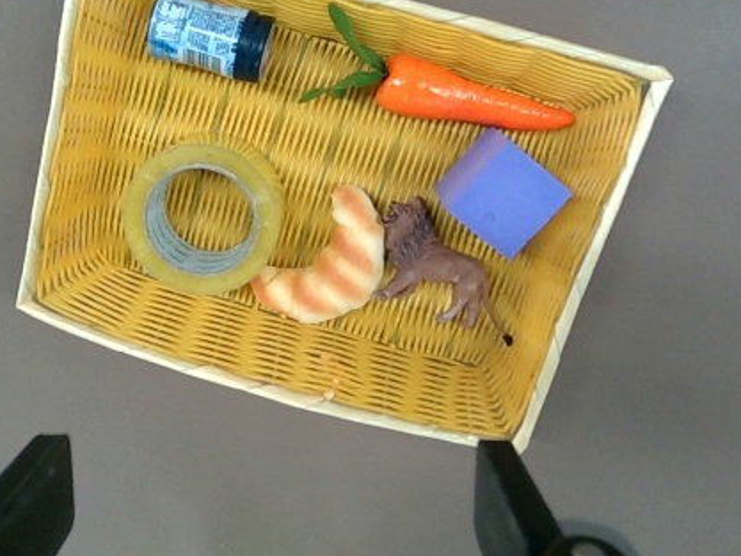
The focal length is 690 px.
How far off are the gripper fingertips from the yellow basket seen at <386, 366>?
Distance is 37.7 centimeters.

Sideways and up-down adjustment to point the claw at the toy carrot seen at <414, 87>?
Shift it 7.5 centimeters right and 10.4 centimeters up.

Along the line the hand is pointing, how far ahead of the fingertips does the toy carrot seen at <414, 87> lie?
The toy carrot seen at <414, 87>: 32.1 centimeters.

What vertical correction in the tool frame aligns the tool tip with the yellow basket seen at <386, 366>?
You'd move 10.7 centimeters down.

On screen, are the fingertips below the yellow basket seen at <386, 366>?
Yes.

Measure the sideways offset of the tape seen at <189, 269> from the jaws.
8.7 centimeters left or so.

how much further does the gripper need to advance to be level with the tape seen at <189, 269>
The tape seen at <189, 269> is 34.3 centimeters ahead.

